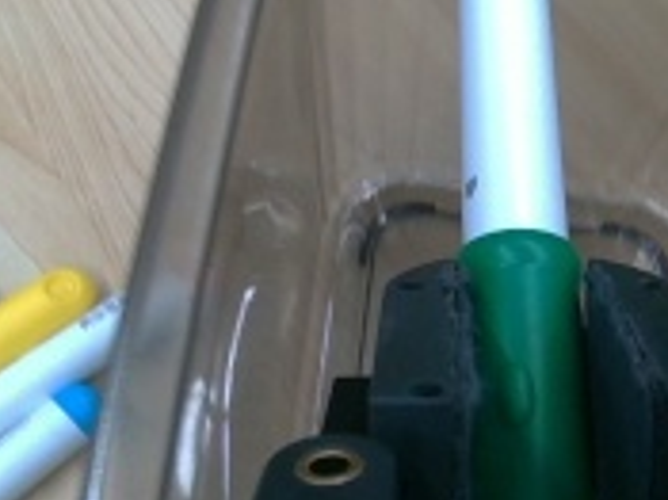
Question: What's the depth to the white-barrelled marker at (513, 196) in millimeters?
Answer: 118 mm

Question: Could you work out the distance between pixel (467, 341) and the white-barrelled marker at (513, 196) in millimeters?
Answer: 37 mm

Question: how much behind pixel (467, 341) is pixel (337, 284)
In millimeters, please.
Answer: 175 mm

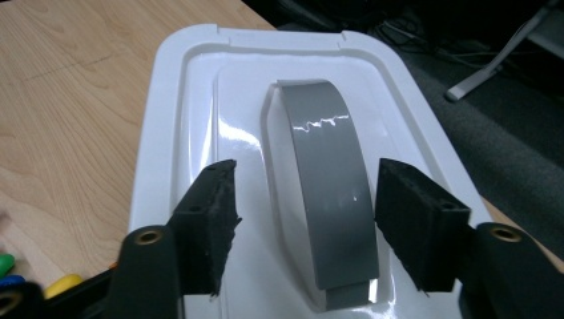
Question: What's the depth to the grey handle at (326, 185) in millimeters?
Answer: 118 mm

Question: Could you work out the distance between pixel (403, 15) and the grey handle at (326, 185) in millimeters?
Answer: 2085 mm

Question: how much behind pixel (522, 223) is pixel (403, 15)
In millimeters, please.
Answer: 716 mm

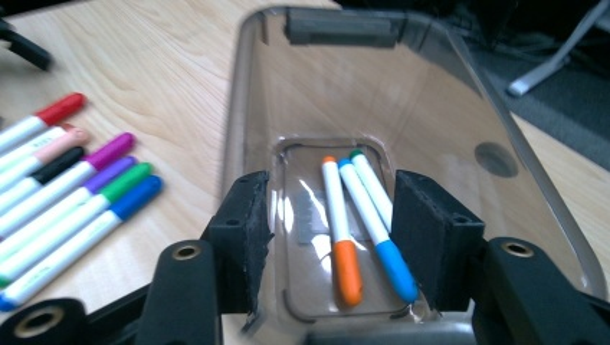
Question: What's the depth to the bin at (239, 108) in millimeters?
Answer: 171 mm

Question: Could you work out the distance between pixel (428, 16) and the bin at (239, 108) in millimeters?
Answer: 179 mm

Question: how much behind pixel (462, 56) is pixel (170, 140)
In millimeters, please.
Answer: 99 mm

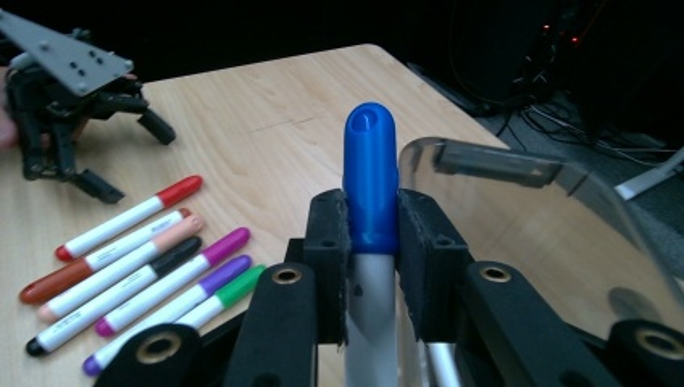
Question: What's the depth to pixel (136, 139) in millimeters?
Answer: 402 mm

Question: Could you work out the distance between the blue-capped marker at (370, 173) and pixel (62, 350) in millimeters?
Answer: 278 mm

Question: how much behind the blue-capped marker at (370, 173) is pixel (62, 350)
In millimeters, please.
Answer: 136 mm

